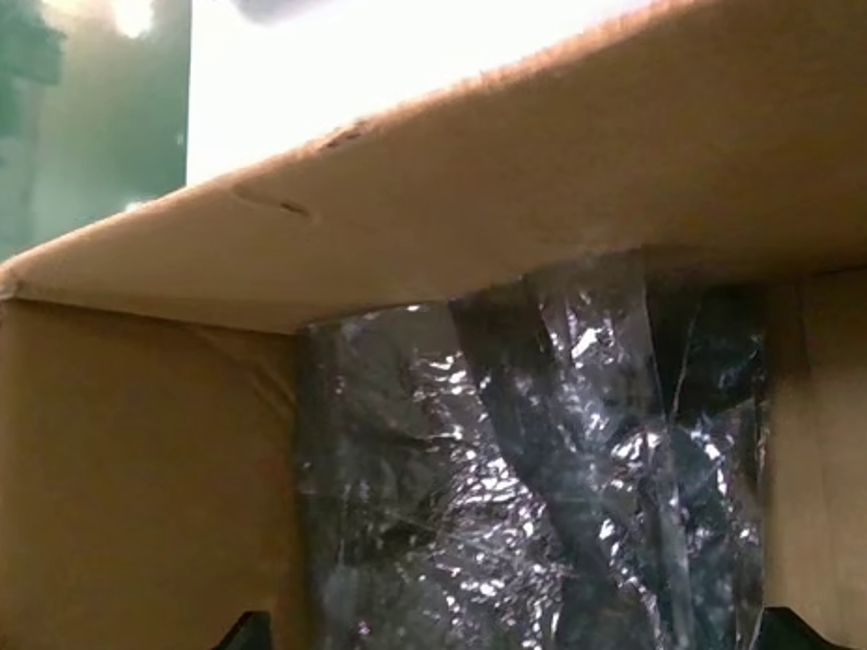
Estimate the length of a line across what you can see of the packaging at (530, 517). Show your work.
Real size ≈ 16.1 cm
Edge pixels: (300, 520), (761, 515)
Size in pixels = √((761 - 300)² + (520 - 515)²) = 461 px
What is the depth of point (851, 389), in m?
0.22
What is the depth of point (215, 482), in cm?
24.9
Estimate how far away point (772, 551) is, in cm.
22.8
